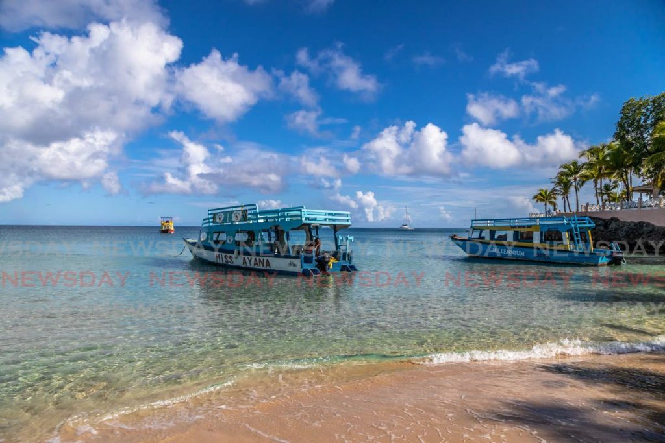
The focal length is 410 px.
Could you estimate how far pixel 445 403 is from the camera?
6301 millimetres

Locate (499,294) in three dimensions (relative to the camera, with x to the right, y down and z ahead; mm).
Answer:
(6869, 3026, 16969)

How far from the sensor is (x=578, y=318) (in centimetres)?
1233

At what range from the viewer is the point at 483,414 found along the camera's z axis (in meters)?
5.89

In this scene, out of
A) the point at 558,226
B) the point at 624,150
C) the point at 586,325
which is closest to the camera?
the point at 586,325

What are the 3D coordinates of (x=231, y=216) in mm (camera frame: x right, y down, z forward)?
(-6338, -326, 25828)

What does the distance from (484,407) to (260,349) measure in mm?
5058

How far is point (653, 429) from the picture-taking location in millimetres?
5355

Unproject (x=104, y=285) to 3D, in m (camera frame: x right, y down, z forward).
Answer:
(-10.77, 3.00, 19.42)

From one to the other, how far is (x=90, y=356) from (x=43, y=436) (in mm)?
3596

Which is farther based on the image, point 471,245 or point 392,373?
point 471,245

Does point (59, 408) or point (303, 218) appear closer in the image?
point (59, 408)

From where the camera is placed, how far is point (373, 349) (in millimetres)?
9328

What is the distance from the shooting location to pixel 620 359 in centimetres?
843

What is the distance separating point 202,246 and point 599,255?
27.1 metres

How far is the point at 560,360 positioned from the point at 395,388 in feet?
13.0

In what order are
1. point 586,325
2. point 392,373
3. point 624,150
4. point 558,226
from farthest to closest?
point 624,150 > point 558,226 > point 586,325 > point 392,373

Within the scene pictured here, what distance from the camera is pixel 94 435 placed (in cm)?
544

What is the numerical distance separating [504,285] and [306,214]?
10.3 meters

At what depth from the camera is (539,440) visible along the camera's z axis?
5.11 meters

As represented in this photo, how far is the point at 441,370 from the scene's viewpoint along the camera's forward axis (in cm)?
792

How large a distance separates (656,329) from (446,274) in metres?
14.1

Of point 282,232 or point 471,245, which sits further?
point 471,245
